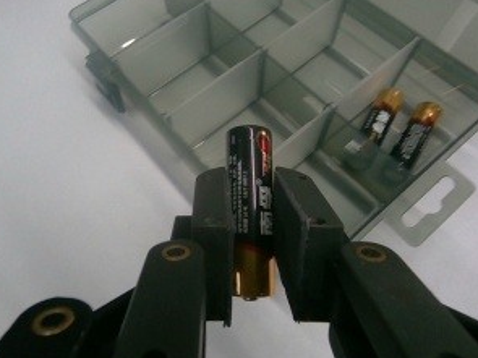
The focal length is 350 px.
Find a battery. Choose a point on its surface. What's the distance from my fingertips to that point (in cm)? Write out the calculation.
Where the fingertips would meet: pixel (245, 203), depth ≈ 11.2 cm
Battery: pixel (248, 138), depth ≈ 11.1 cm
Forward = object depth - fingertip depth = 11.1 - 11.2 = -0.1 cm
Right of the fingertips ≈ 0.1 cm
Down from the fingertips ≈ -2.0 cm
Distance = sqrt(forward^2 + right^2 + down^2) = sqrt((-0.1)^2 + 0.1^2 + (-2.0)^2) = 2.0 cm
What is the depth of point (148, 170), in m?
0.207
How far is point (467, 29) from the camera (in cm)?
22.5
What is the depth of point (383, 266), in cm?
6.6
